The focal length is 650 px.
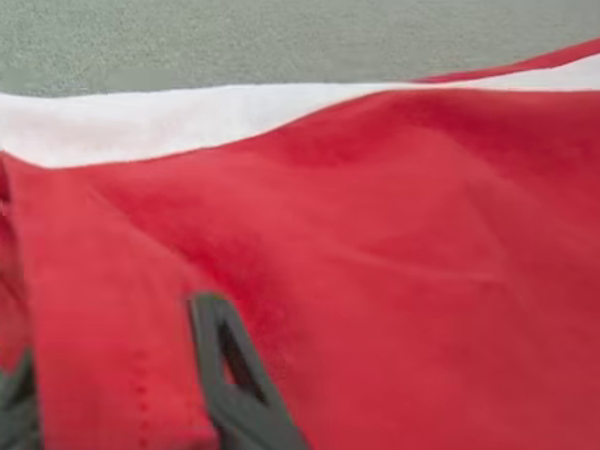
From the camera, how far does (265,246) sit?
13.7cm

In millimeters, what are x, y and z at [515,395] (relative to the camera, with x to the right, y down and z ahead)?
(41, 34, 141)

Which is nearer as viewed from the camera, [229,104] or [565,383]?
[565,383]

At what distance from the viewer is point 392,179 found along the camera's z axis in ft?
0.548

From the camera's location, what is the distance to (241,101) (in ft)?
0.594

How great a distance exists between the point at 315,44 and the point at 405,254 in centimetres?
16.1

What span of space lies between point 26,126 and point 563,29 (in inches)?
11.68

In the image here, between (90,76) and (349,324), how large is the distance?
0.478 feet

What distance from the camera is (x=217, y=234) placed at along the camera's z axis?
0.445 ft

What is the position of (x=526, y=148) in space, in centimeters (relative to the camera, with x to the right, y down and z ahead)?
(5.7, -2.0, 19.0)

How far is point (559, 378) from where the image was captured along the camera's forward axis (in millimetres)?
149

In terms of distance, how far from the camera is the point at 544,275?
6.45 inches

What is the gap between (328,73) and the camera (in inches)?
10.55

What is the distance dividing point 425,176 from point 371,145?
0.054ft

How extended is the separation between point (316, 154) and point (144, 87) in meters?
0.087

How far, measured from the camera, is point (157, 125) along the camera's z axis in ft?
0.549

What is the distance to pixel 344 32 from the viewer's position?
1.008 ft

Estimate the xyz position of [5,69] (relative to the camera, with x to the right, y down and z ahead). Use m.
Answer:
(-0.105, -0.058, 0.218)

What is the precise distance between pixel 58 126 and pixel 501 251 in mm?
110

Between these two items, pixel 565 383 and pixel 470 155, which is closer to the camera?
pixel 565 383
